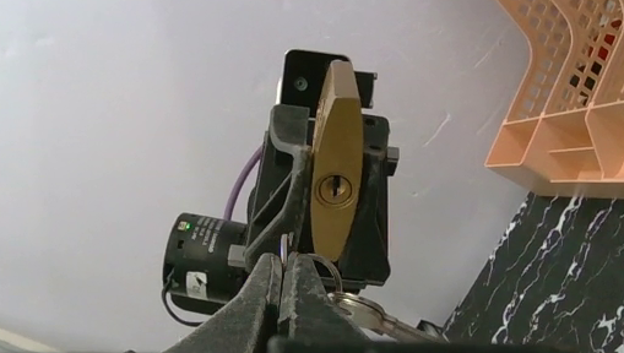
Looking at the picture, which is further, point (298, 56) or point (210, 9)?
point (210, 9)

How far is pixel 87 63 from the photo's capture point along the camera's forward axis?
70.3 centimetres

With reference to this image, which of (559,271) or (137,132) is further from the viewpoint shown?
(137,132)

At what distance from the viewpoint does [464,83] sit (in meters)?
0.751

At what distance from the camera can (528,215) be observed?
2.334ft

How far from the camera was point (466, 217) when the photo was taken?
0.792 metres

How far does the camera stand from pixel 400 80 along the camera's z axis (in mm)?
742

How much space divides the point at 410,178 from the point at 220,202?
0.902 feet

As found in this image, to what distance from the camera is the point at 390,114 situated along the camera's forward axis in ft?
2.463

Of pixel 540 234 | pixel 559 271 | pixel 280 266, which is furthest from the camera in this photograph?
pixel 540 234

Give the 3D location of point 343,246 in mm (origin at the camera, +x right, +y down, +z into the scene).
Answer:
(13, 28, 213)

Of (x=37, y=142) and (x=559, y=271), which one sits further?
(x=37, y=142)

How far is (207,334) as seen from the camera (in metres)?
0.087

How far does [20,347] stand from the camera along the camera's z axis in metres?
0.749

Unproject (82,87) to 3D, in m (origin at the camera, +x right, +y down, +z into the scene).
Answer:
(-0.303, -0.117, 0.708)

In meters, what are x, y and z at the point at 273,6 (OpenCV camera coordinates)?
(-0.050, -0.222, 0.708)

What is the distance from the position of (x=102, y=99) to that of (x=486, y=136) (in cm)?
53.5

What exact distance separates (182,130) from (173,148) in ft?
0.093

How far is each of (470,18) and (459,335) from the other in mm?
436

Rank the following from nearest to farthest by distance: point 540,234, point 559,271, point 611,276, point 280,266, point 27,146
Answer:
point 280,266, point 611,276, point 559,271, point 540,234, point 27,146

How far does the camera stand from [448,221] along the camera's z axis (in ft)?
2.595

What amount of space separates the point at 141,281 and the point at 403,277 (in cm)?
39.0

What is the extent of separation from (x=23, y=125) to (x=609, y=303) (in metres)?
0.734
